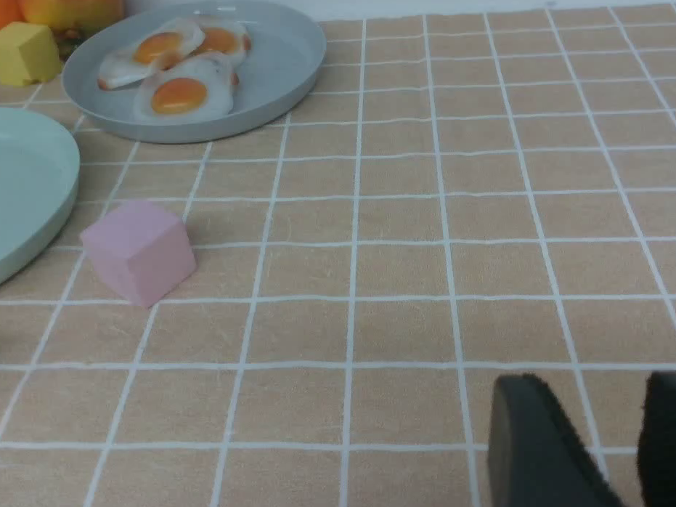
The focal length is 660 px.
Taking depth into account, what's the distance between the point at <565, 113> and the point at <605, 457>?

24.9 centimetres.

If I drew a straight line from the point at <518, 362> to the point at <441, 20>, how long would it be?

35.7 centimetres.

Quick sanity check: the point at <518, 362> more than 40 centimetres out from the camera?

No.

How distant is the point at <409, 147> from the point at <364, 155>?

2.8 centimetres.

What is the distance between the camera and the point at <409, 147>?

41.6 centimetres.

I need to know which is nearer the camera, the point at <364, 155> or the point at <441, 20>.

The point at <364, 155>.

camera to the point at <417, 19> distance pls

55.6 centimetres.

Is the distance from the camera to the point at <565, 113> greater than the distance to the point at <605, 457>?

Yes.

